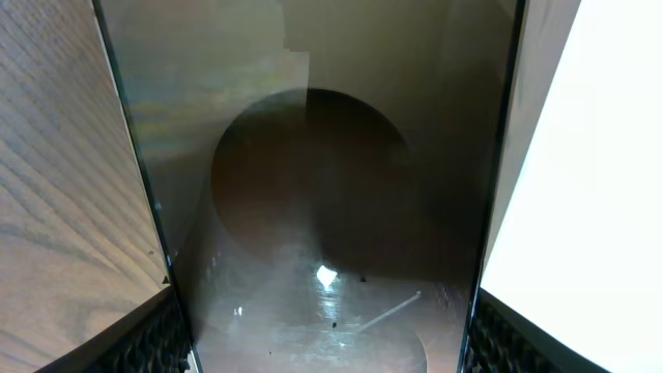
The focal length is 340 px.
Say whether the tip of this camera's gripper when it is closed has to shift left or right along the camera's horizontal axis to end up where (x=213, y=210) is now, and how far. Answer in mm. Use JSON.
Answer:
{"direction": "left", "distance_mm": 27}

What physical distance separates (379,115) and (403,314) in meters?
0.053

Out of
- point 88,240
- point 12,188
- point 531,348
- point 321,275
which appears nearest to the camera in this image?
point 531,348

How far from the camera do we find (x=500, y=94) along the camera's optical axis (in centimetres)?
6.8

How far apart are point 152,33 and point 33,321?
274 millimetres

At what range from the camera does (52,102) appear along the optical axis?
164 millimetres

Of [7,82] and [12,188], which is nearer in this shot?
[7,82]

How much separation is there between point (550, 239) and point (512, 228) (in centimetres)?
8.9

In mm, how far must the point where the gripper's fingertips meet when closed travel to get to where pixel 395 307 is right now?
19

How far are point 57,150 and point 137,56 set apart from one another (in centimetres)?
15.9

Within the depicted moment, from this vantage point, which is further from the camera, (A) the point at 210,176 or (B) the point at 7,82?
(B) the point at 7,82

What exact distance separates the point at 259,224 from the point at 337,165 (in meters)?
0.023

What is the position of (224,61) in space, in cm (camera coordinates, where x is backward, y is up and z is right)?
(-6.4, 2.4, -2.1)

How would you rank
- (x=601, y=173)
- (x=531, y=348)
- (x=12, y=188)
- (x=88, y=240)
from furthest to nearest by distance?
(x=601, y=173)
(x=88, y=240)
(x=12, y=188)
(x=531, y=348)

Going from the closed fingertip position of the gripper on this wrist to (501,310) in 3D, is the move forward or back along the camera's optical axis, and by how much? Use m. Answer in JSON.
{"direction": "back", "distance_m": 0.020}

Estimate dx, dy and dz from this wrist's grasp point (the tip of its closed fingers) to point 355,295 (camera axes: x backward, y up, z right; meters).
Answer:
(0.008, 0.006, 0.007)

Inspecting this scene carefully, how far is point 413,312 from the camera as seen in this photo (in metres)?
0.088

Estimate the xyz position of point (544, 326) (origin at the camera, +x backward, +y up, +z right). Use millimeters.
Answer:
(-840, -352, 530)

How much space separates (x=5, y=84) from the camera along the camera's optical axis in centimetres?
15.1

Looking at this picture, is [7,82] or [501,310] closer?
[501,310]

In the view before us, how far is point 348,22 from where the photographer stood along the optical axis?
6.1 centimetres

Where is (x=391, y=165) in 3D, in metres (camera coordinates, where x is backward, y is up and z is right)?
(-0.076, 0.005, 0.013)

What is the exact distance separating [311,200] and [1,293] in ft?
0.815

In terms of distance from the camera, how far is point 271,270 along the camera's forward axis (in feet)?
0.276

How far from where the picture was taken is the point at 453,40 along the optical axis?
6.4 centimetres

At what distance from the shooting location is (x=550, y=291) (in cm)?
73.8

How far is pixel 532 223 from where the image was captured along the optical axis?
2.178 ft
